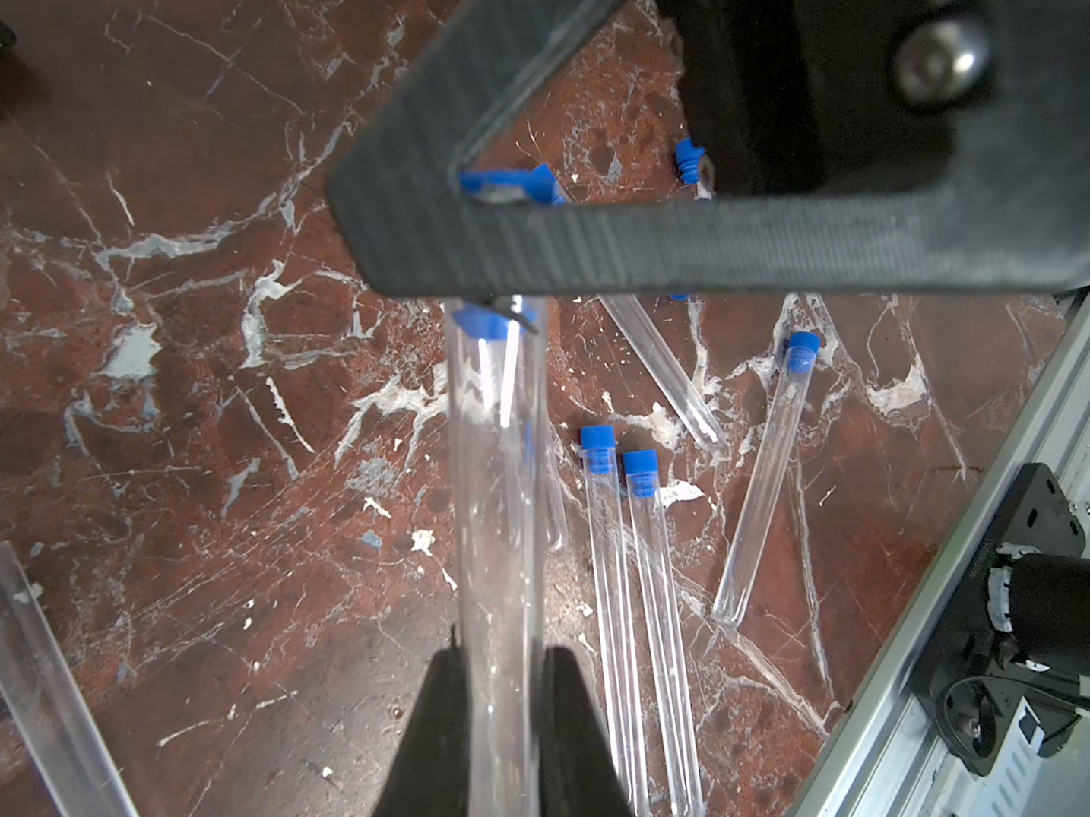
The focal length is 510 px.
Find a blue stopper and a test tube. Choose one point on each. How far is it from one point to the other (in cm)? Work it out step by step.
Blue stopper: at (806, 343), depth: about 29.2 cm
Test tube: at (785, 406), depth: about 29.4 cm
Difference in the image plane: about 3.5 cm
Depth difference = 29.4 - 29.2 = 0.2 cm
Total distance = sqrt(difference in the image plane^2 + depth difference^2) = sqrt(3.5^2 + 0.2^2) = 3.5 cm
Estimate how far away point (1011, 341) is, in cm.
39.4
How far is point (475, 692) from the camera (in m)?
0.081
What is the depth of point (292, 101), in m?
0.217
